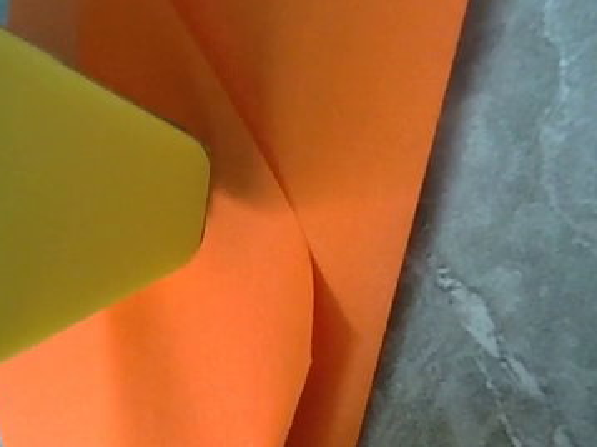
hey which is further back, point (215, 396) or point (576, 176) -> Point (215, 396).
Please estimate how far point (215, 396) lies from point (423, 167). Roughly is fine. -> About 5 cm.
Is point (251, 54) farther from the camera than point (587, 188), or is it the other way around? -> Point (251, 54).
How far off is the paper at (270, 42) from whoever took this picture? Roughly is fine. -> About 9 cm.
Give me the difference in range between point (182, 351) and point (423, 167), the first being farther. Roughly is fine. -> About 2 cm.
